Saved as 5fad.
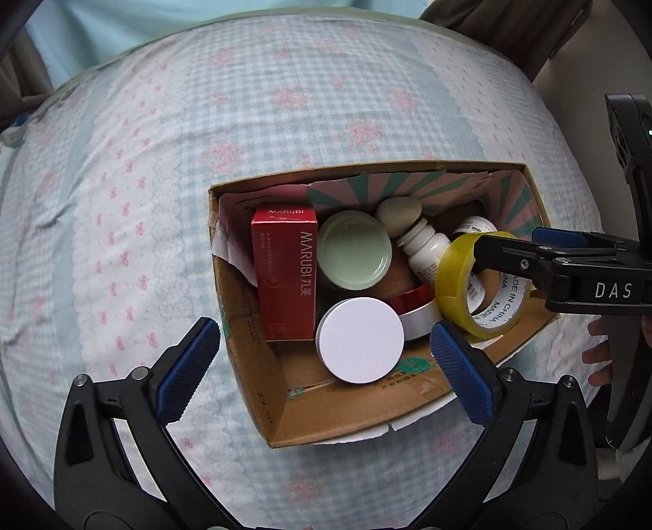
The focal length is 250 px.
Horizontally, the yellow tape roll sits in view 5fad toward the right.
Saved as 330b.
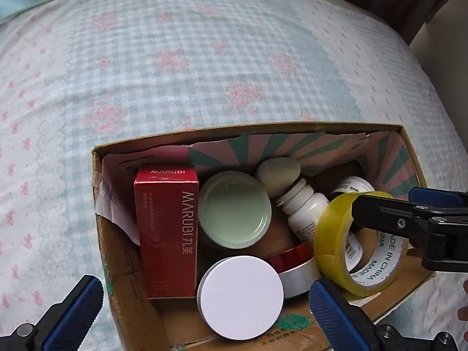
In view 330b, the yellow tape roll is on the right.
